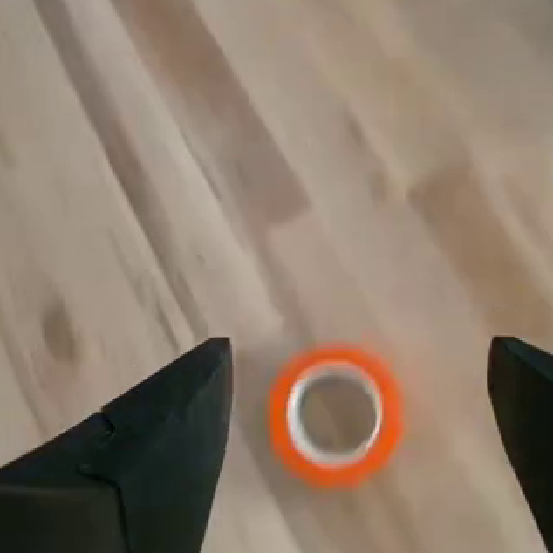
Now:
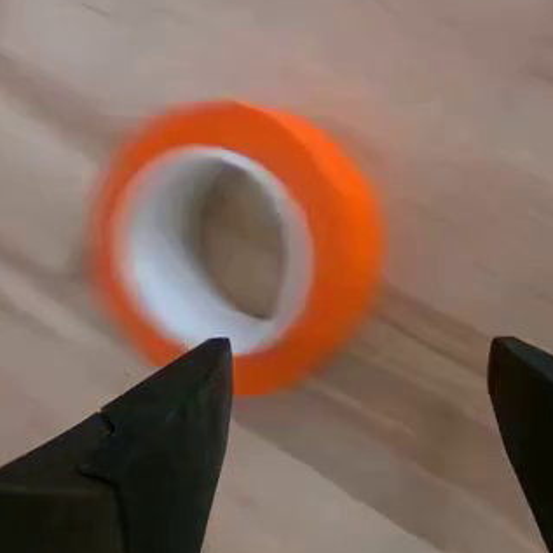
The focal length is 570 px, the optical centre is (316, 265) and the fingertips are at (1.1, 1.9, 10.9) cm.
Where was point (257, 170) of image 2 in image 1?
[366, 376]
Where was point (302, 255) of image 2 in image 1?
[378, 415]
